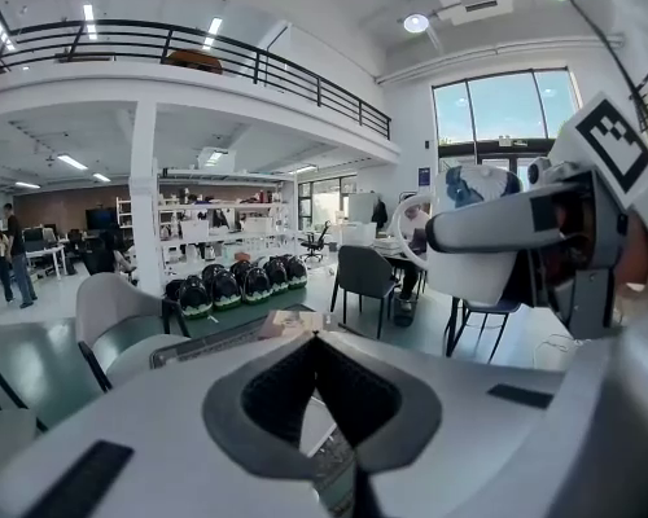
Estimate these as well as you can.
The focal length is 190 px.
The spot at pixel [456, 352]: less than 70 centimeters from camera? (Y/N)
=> N
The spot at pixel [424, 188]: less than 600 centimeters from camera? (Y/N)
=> Y
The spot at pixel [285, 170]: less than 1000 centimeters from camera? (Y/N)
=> Y
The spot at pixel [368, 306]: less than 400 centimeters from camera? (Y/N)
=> Y
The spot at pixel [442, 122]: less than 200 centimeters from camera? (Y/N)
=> N
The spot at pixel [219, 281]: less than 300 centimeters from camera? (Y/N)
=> Y
